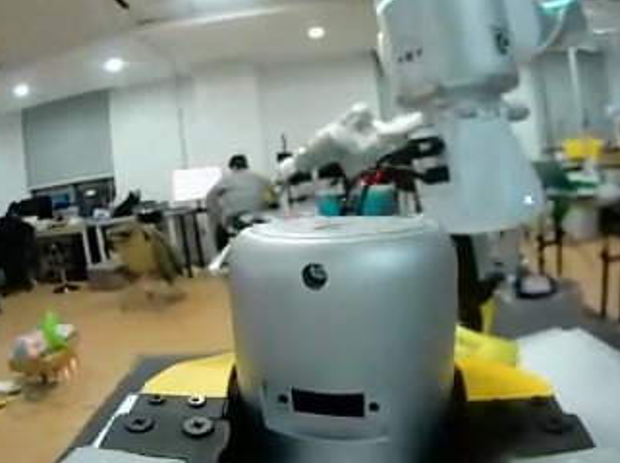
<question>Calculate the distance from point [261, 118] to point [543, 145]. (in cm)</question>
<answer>327.4</answer>
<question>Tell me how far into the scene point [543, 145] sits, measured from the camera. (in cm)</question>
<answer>391.2</answer>
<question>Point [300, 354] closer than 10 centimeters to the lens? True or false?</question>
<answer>true</answer>
